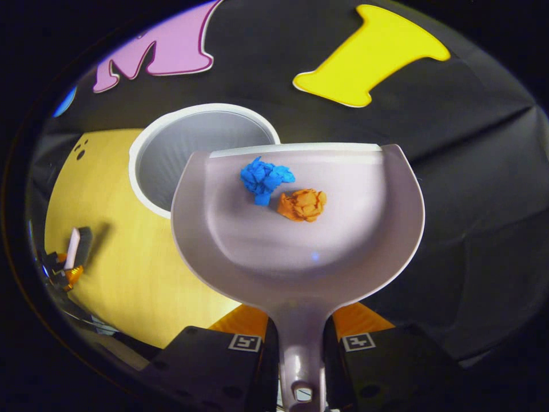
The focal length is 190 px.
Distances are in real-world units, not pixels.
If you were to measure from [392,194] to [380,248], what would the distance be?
0.060m

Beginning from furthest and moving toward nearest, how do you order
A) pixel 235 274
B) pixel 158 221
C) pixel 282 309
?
1. pixel 158 221
2. pixel 235 274
3. pixel 282 309

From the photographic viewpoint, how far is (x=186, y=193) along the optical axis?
0.159m

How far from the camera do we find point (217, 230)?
16.9 centimetres

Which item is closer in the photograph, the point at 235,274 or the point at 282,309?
the point at 282,309

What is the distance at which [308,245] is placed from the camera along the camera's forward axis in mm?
154

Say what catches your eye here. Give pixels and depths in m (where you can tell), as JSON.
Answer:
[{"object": "ribbed white garbage bin", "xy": [175, 149]}, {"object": "lilac plastic dustpan", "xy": [298, 241], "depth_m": 0.156}]

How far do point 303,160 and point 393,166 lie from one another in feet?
0.298

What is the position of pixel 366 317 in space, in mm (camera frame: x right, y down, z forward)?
(52, 77, 80)

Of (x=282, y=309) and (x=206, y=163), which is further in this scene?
(x=206, y=163)

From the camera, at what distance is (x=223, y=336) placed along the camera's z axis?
0.065 meters

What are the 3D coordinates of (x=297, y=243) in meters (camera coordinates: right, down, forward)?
(0.020, 0.037, 0.156)

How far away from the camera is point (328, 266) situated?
144 mm

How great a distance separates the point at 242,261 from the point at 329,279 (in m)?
0.078

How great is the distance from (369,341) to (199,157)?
0.216 m

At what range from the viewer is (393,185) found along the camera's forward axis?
14.7cm

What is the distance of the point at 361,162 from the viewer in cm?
15.9

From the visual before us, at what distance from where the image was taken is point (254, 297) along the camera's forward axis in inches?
4.53
